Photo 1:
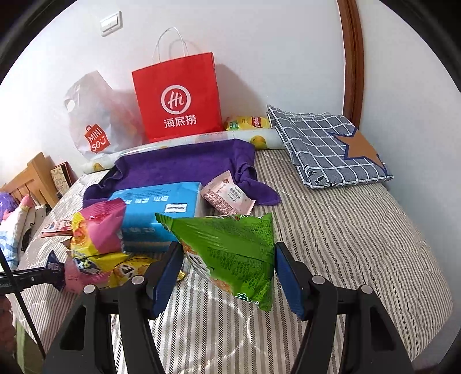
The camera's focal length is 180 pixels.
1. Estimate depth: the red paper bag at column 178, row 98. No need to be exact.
40 cm
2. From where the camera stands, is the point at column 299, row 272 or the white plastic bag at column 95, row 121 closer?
The point at column 299, row 272
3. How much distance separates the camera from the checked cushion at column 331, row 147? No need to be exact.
37 cm
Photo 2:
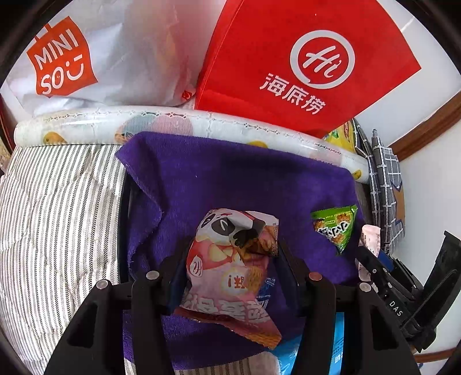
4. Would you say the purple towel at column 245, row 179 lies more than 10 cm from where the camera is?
Yep
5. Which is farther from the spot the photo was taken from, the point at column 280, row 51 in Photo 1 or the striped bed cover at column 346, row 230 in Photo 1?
The point at column 280, row 51 in Photo 1
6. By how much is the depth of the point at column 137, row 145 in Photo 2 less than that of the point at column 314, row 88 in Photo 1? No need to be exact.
33 cm
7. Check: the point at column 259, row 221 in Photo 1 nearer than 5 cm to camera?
Nope
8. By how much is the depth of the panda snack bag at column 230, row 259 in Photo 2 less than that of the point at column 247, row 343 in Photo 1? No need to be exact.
4 cm
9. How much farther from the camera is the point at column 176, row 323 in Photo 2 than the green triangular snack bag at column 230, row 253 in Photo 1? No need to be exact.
3 cm
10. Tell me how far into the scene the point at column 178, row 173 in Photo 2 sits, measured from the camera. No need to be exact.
18 cm
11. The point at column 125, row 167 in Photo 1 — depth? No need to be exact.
43 cm
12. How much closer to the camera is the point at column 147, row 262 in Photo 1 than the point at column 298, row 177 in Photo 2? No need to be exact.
7 cm
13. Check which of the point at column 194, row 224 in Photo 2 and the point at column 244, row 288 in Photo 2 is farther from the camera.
The point at column 194, row 224 in Photo 2
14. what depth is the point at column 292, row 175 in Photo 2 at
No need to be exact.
24 cm
